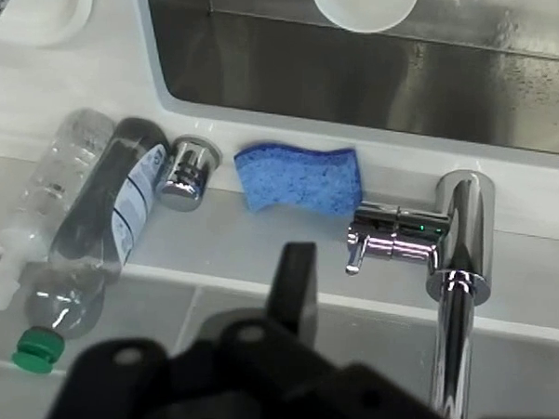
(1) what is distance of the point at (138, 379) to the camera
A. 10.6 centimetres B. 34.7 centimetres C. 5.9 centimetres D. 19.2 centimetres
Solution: A.
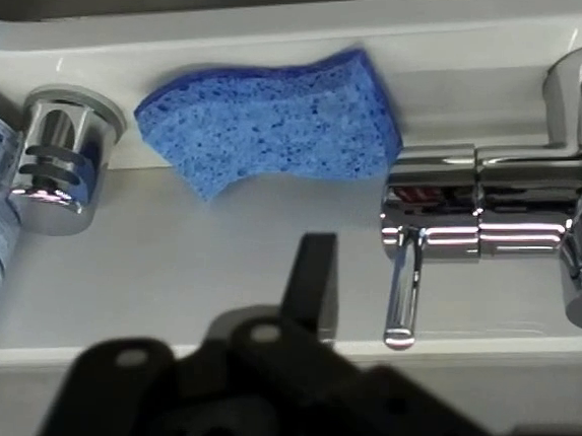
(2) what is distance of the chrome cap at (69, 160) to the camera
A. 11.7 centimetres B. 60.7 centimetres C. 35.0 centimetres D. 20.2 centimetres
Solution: C.
